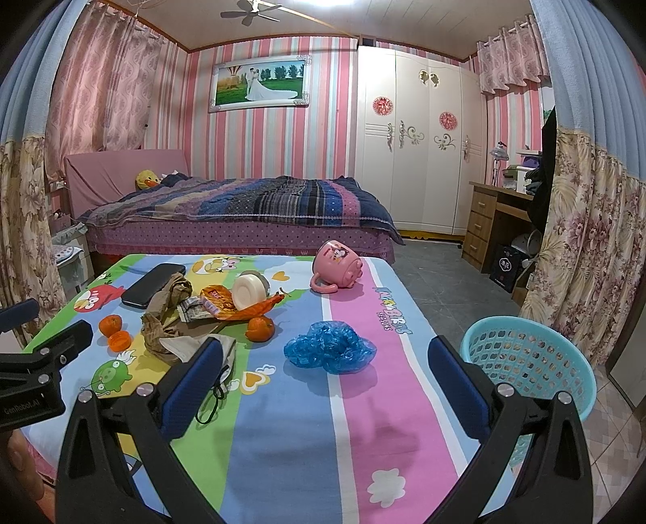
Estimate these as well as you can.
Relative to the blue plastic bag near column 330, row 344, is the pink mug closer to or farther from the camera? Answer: farther
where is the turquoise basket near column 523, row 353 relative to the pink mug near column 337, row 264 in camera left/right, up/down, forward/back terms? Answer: right by 0.343 m / down by 0.164 m / back by 0.112 m
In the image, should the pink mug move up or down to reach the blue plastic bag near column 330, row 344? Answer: down
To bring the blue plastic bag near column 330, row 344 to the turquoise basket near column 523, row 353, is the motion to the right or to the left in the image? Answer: right
